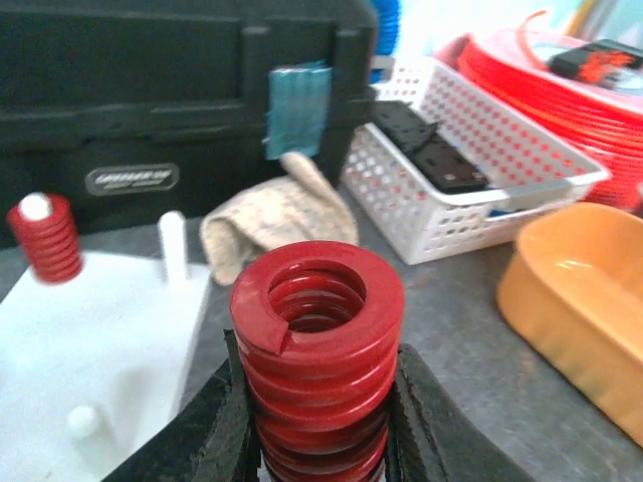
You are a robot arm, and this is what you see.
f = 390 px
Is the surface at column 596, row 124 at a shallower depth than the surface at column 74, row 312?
No.
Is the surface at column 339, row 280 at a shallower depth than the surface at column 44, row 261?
Yes.
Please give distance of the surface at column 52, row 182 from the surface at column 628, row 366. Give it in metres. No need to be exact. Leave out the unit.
0.39
